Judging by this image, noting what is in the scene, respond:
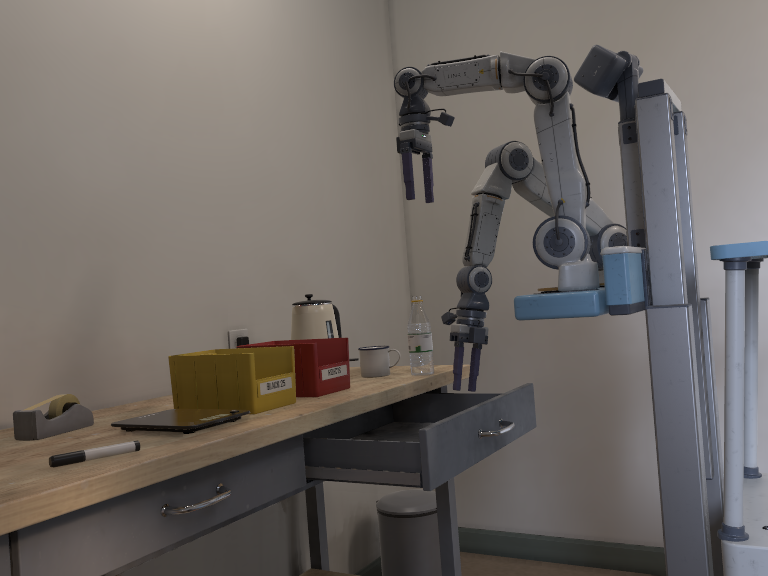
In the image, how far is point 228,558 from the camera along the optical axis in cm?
211.1

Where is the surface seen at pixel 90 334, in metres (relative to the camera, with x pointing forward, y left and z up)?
(1.762, 0.706, -0.112)

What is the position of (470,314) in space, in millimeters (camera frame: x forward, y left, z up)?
(1647, -195, -60)

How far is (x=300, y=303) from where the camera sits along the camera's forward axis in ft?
7.050

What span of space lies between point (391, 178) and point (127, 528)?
2.202m

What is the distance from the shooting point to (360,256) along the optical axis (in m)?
2.856

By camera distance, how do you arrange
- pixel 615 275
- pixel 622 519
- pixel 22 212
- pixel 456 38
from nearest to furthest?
pixel 615 275, pixel 22 212, pixel 622 519, pixel 456 38

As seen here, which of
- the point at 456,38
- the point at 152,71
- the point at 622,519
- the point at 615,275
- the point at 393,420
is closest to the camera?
the point at 615,275

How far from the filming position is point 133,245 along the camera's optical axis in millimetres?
1894

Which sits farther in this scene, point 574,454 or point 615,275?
point 574,454

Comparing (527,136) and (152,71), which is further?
(527,136)

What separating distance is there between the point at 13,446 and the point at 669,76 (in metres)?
2.389

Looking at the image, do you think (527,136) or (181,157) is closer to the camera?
(181,157)

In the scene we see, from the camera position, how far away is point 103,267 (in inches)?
71.18

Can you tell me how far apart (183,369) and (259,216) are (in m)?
0.870

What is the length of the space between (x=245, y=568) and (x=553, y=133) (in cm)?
153.5

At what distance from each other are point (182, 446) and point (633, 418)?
2002 mm

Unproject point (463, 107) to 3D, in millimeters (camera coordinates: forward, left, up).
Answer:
(3039, -330, 749)

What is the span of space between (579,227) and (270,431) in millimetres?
715

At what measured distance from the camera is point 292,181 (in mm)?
2507

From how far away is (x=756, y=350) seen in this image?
1680 millimetres

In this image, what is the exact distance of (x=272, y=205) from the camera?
7.884ft

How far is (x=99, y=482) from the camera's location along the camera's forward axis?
3.354 feet
